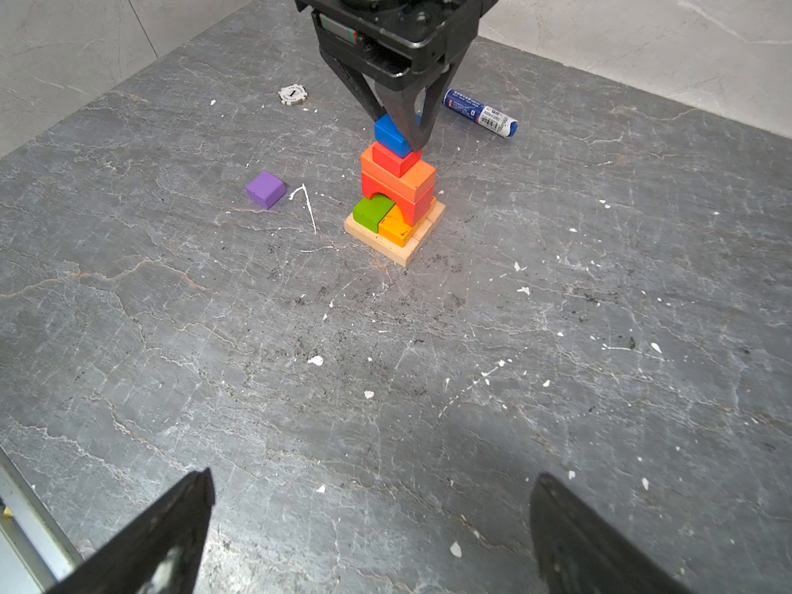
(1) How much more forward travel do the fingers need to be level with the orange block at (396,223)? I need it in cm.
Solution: I'd say 24.4 centimeters.
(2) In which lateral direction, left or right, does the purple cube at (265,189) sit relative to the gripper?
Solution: I'm going with left.
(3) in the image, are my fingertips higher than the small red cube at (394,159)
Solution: No.
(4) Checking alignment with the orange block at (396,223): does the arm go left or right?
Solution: That's right.
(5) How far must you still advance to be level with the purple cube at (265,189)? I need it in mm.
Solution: About 301 millimeters.
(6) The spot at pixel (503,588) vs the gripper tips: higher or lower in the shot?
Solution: In the shot, the spot at pixel (503,588) appears lower than the gripper tips.
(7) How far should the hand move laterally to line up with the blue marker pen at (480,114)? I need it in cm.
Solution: That's 13.8 centimeters to the right.
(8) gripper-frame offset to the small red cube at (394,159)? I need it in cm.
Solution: Move the gripper 2.2 centimeters to the right, 5.9 centimeters up and 22.0 centimeters forward.
